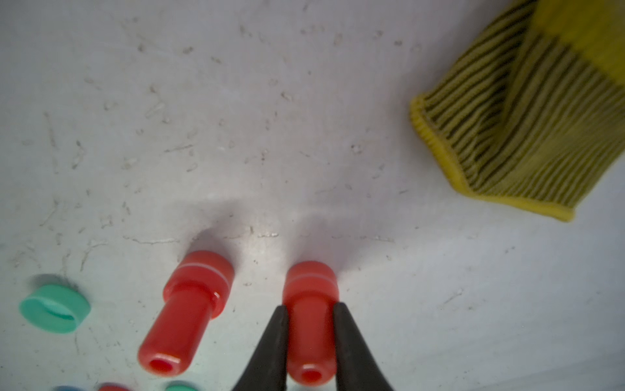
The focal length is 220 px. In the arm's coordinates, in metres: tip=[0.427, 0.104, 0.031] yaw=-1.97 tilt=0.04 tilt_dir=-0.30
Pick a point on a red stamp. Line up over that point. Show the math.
Red stamp: pixel (309, 335)
Spot straight below the gripper: (310, 315)
Error right in the picture ≈ 0.000 m
Error up in the picture ≈ 0.009 m (as if seen from straight overhead; perspective puts the point's pixel below the landing spot)
Picture right, in the arm's axes = (cos(yaw), sin(yaw)) = (cos(-1.97), sin(-1.97)) = (-0.389, -0.921)
Picture up, in the arm's axes = (-sin(yaw), cos(yaw)) = (0.921, -0.389)
Move = error right × picture right + error up × picture up = 0.000 × (-0.389, -0.921) + 0.009 × (0.921, -0.389) = (0.008, -0.004) m
Target = tip + move = (0.427, 0.104) + (0.008, -0.004) = (0.435, 0.100) m
Distance to move = √(0.008² + (-0.004)²) = 0.009 m
Lined up already (within 0.02 m)? 0.009 < 0.02, so yes
